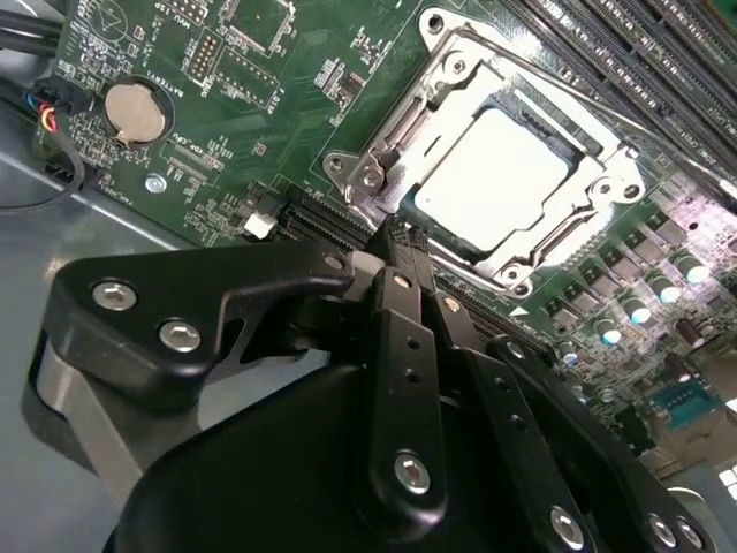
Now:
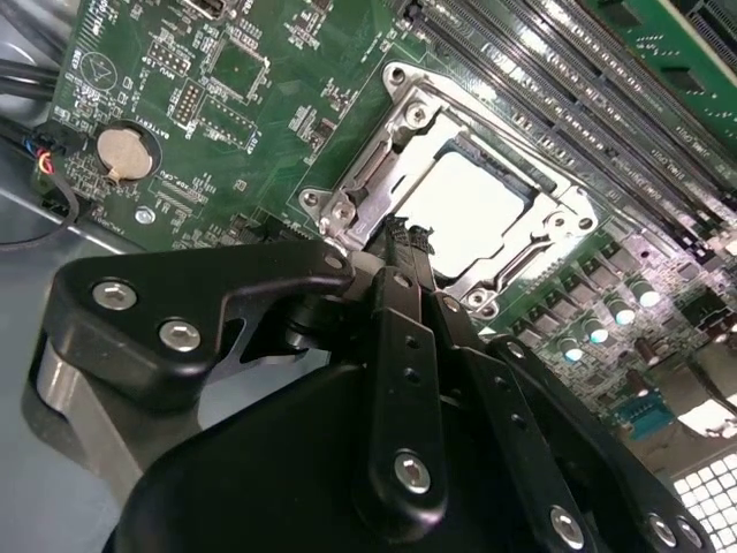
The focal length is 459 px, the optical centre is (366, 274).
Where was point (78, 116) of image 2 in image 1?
[85, 72]
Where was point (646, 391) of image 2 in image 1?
[687, 376]
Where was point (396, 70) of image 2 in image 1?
[434, 18]
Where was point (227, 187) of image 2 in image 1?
[245, 151]
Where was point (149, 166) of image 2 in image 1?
[161, 127]
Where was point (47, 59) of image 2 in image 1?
[50, 9]
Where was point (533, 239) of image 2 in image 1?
[575, 208]
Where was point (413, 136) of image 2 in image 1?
[451, 91]
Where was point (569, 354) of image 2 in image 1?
[606, 336]
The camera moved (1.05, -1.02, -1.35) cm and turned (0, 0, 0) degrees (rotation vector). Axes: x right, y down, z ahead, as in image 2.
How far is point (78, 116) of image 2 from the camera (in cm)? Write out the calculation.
Match in image 1: (85, 72)
Lens distortion: small
Without the rotation = (85, 72) rotated by (0, 0, 0) degrees = (85, 72)
Disparity in y = 72 - 116 = -44 px
Pixels from centre = 72 - 274 = -202 px
Depth = (focal length * move down - pixels from centre * move ahead) / disparity = (459 * (-1.02) - (-202) * (-1.35)) / (-44) = (-468.18 - 272.7) / (-44) = -740.88 / (-44) = 16.8 cm
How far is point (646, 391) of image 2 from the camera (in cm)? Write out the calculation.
Match in image 1: (687, 376)
Lens distortion: small
Without the rotation = (687, 376) rotated by (0, 0, 0) degrees = (687, 376)
Disparity in x = 687 - 646 = 41 px
Pixels from centre = 687 - 366 = 321 px
Depth = (focal length * move right - pixels from centre * move ahead) / disparity = (459 * 1.05 - 321 * (-1.35)) / 41 = (481.95 - (-433.35)) / 41 = 915.3 / 41 = 22.3 cm
